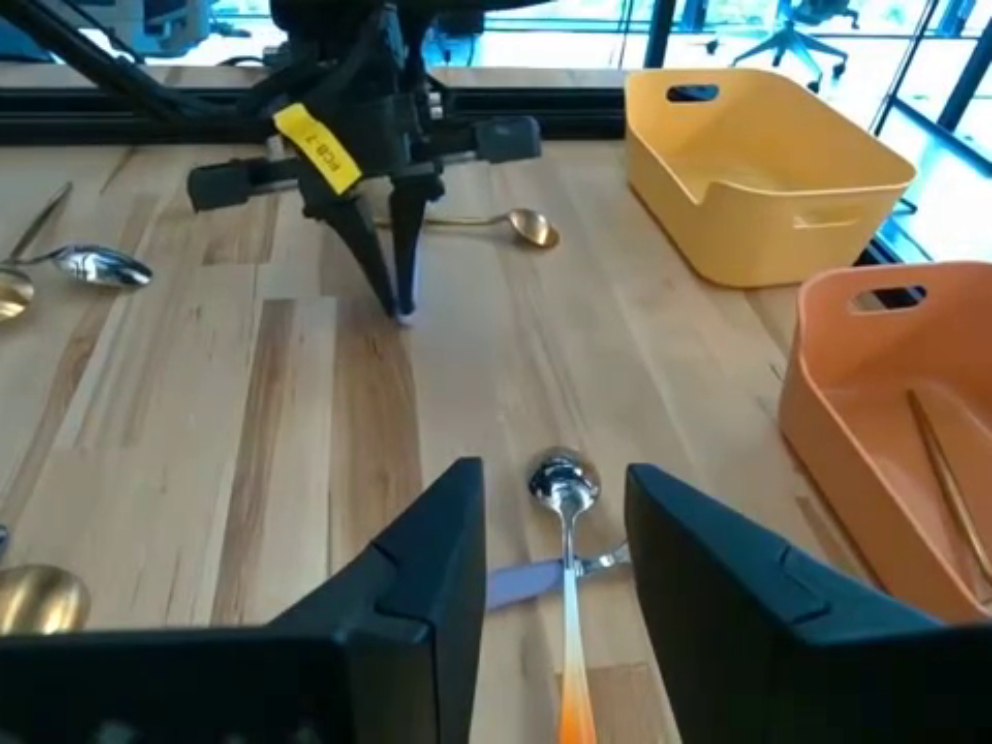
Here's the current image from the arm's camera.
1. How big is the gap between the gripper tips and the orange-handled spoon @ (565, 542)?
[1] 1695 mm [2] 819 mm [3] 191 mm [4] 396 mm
3
